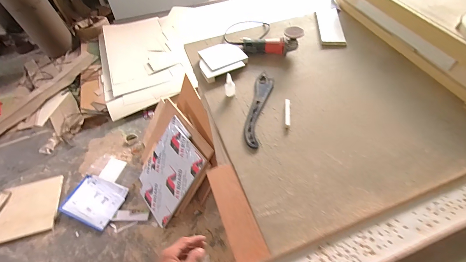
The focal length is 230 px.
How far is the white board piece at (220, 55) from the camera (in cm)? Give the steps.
Opposite edges: (198, 51), (248, 57)
Physical size ≈ 23.1 cm
Size in the image = √((248 − 198)² + (57 − 51)²) = 50 px
Depth = focal length × physical size / size in the image = 230 × 23.1 / 50 = 106.3 cm
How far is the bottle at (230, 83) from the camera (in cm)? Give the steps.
Opposite edges: (229, 73), (229, 97)
Physical size ≈ 9.4 cm
Size in the image = 97 − 73 = 24 px
Depth = focal length × physical size / size in the image = 230 × 9.4 / 24 = 90.1 cm
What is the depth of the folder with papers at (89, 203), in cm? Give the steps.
Opposite edges: (72, 192), (116, 213)
Physical size ≈ 32.2 cm
Size in the image = √((116 − 72)² + (213 − 192)²) = 49 px
Depth = focal length × physical size / size in the image = 230 × 32.2 / 49 = 151.1 cm
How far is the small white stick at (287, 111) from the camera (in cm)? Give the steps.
Opposite edges: (287, 99), (287, 127)
Physical size ≈ 10.5 cm
Size in the image = 127 − 99 = 28 px
Depth = focal length × physical size / size in the image = 230 × 10.5 / 28 = 86.2 cm
